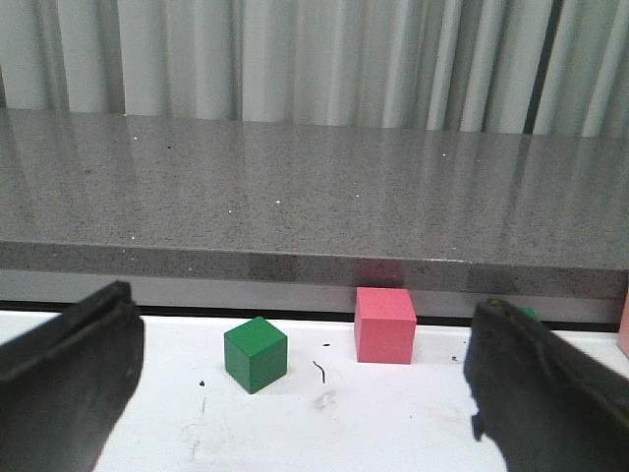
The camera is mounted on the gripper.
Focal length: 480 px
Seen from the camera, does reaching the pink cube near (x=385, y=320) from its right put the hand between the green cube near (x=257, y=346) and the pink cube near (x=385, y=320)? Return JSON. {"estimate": "no"}
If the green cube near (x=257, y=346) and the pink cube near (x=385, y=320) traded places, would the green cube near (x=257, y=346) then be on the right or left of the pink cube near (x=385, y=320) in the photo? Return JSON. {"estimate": "right"}
